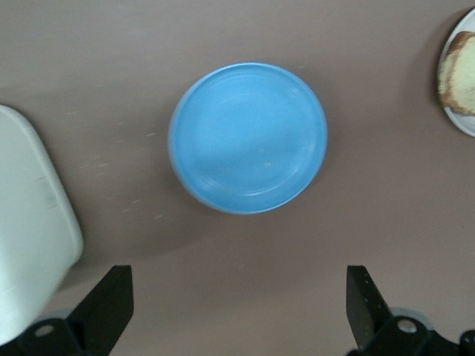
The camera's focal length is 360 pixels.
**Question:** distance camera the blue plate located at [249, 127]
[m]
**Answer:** 0.478 metres

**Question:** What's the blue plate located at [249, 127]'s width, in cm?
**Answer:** 20.2 centimetres

